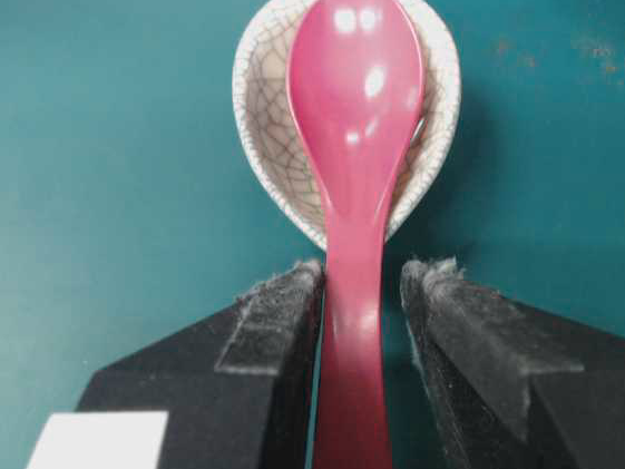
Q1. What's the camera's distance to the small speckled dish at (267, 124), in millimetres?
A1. In camera coordinates, the small speckled dish at (267, 124) has a depth of 214 mm.

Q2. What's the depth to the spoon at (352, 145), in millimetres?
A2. From the lens, the spoon at (352, 145) is about 198 mm away.

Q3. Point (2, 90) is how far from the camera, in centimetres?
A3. The z-distance from the camera to point (2, 90) is 24 cm.

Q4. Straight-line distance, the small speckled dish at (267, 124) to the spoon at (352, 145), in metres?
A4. In the real scene, the small speckled dish at (267, 124) and the spoon at (352, 145) are separated by 0.03 m, point to point.

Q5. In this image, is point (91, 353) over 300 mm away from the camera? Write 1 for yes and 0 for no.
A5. 0

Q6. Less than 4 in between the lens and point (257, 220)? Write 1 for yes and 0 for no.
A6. 0

